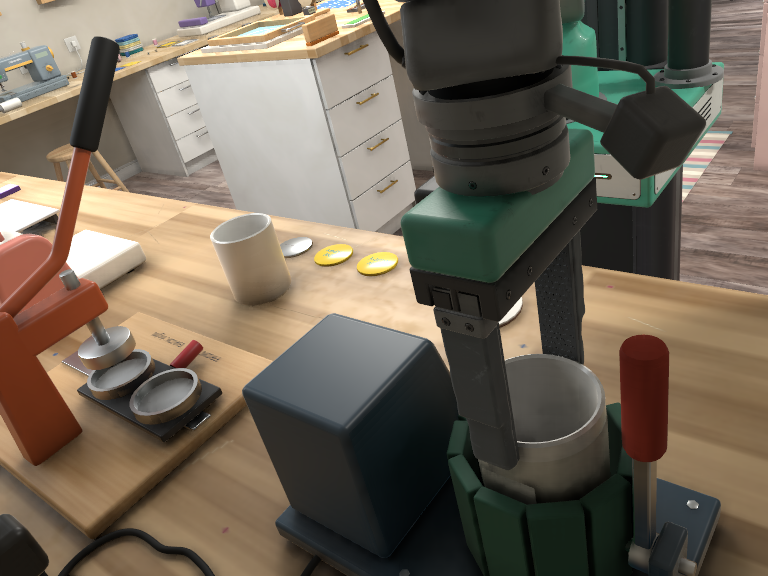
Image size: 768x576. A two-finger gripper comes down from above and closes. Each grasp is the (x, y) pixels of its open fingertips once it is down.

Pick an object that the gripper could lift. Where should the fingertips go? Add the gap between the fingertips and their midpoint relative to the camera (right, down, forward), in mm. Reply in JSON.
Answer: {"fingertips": [[597, 392], [693, 398]], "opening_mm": 44, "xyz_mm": [128, 53, 316]}

